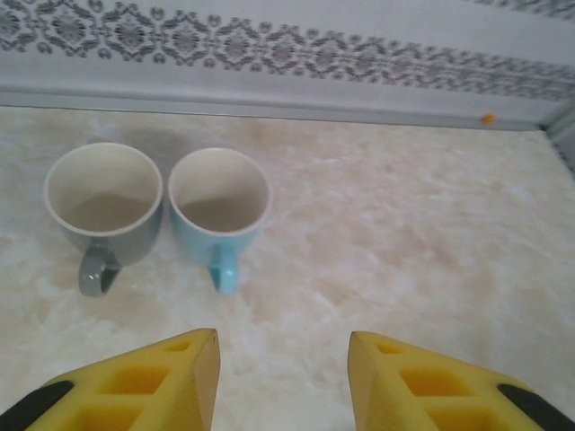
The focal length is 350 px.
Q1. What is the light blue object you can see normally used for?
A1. It is normally used for drinking beverages such as tea or coffee.

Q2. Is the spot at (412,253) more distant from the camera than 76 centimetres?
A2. nope

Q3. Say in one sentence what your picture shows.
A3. It shows a pair of empty-looking mugs on a mottled beige surface, with the yellow fingers of my gripper in the foreground.

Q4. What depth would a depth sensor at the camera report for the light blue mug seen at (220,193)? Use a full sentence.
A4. Relative to the camera, the light blue mug seen at (220,193) sits at a depth of 33.0 centimetres.

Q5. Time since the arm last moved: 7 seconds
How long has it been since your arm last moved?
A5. 7 seconds

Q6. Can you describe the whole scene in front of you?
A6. Two mugs, one grey and one light blue, stand side by side on a beige, marble-patterned surface, with their handles pointing towards me. Behind them is a pale wall or panel with a grey decorative band, and a small orange thing lies near its base on the right. My two yellow gripper fingers show at the bottom of the view.

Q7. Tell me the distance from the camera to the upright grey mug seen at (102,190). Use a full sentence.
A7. The photo places the upright grey mug seen at (102,190) at a depth of 30.7 centimetres.

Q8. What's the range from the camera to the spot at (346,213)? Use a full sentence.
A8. The spot at (346,213) sits 43.6 centimetres from the camera.

